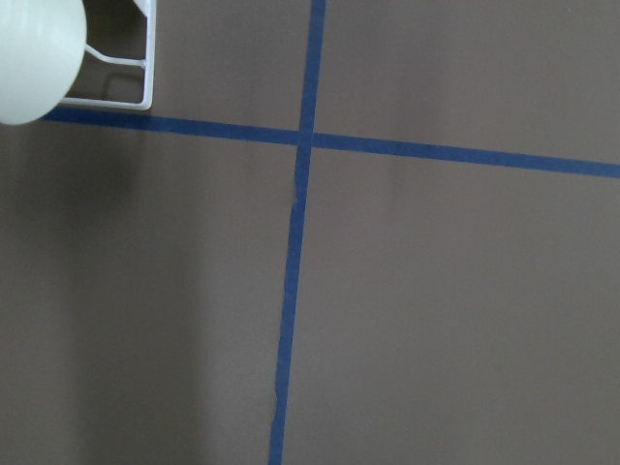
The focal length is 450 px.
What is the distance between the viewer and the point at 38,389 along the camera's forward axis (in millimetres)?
309

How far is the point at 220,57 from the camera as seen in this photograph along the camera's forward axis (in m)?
0.29

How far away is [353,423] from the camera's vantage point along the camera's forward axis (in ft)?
1.08

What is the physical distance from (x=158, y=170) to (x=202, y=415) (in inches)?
6.91

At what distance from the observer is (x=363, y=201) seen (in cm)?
31.3

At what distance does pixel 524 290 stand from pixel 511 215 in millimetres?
57

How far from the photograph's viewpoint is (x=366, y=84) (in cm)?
30.5

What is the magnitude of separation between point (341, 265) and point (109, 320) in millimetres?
164

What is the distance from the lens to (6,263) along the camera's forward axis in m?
0.30

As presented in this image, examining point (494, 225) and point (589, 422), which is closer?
point (494, 225)

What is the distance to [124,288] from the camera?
1.004ft

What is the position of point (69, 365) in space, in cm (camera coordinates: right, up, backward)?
(-16.7, -9.3, -30.9)

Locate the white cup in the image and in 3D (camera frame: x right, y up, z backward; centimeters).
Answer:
[34,58], at (-12.2, 7.6, -19.6)

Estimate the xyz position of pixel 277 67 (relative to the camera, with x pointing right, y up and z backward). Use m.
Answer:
(-0.022, 0.109, -0.298)

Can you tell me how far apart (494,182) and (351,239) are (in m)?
0.11

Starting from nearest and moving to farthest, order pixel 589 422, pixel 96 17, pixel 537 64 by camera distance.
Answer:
pixel 96 17 < pixel 537 64 < pixel 589 422

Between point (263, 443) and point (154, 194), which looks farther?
point (263, 443)

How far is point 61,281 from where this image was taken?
0.30 m
